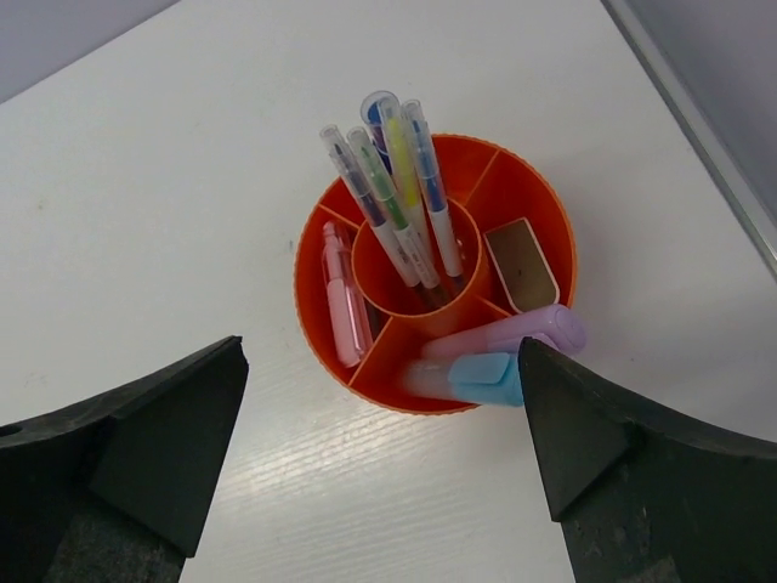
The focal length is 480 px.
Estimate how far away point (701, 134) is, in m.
0.325
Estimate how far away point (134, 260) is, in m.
0.412
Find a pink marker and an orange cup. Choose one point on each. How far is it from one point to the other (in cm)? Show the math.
Pink marker: at (346, 303), depth ≈ 25.8 cm
Orange cup: at (494, 188), depth ≈ 26.4 cm
Difference across the image ≈ 10.3 cm
Depth difference = 26.4 − 25.8 = 0.6 cm
Straight-line distance = √(difference across the image² + depth difference²) = √(10.3² + 0.6²) = 10.3 cm
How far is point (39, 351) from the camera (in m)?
0.417
